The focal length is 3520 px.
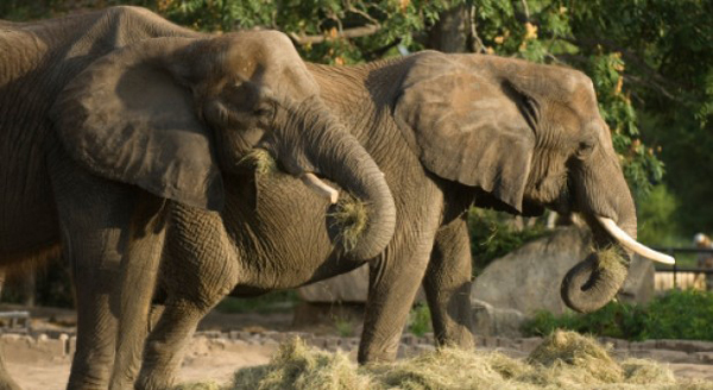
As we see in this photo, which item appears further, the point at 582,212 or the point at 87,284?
the point at 582,212

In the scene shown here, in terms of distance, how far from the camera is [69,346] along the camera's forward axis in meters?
31.5

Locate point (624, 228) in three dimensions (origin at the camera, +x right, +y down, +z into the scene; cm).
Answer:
(177, 22, 2322)

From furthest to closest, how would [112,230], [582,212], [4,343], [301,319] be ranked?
[301,319] → [4,343] → [582,212] → [112,230]

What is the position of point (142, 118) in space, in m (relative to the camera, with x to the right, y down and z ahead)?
(-1.17, -0.42, 19.17)

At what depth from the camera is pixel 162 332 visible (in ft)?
74.7

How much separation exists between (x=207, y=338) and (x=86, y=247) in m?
14.3

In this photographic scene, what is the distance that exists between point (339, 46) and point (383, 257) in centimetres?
1250

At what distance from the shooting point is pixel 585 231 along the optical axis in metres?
36.3

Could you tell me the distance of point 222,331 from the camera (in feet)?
128

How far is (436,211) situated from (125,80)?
3786mm

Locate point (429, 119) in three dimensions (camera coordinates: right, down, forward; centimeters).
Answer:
(47, -48, 2262)

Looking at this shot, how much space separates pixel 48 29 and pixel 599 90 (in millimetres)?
16473

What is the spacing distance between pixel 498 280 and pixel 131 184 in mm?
17905

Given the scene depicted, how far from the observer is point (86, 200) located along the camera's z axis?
61.8 ft

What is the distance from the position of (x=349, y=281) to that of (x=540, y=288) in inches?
88.8

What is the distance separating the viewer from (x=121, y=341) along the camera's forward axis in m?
20.3

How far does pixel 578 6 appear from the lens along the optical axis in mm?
37312

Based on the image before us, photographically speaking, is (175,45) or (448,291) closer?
(175,45)

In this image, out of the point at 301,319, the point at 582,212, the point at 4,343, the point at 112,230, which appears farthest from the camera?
the point at 301,319

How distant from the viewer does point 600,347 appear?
21875 mm

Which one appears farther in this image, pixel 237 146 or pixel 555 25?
pixel 555 25

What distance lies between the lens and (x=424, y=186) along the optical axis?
22.4 metres
